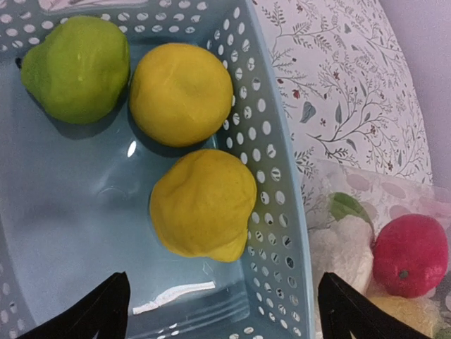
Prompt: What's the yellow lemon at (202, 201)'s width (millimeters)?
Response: 65

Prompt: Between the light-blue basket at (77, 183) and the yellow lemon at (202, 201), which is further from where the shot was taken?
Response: light-blue basket

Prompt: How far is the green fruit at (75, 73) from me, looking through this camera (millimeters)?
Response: 109

